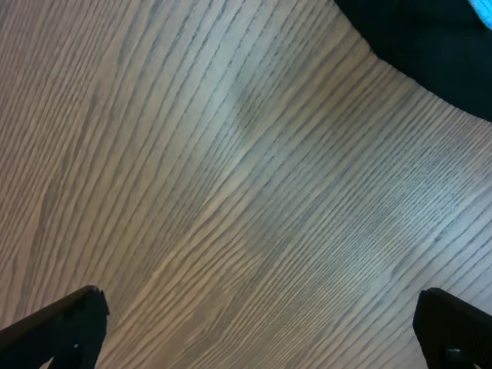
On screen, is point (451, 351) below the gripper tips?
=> yes
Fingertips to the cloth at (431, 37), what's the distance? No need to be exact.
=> 21 centimeters
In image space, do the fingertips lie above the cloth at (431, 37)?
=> no
